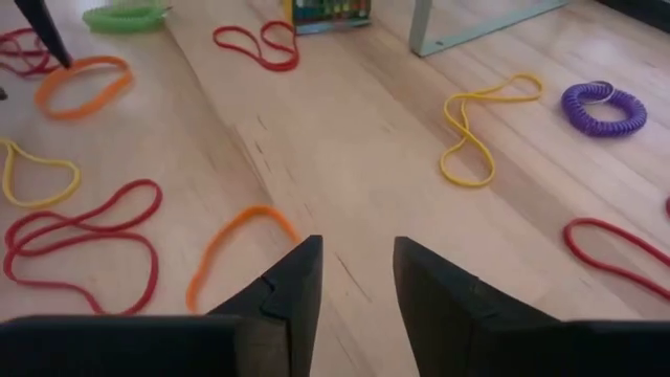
If the purple coil stays put, which way does the pale green perforated stand at x=424, y=48 go to reach it, right or left?

right

Is 4 in forward too short, in the sense that the gripper's fingertips would stop short of the purple coil? Yes or no?

yes

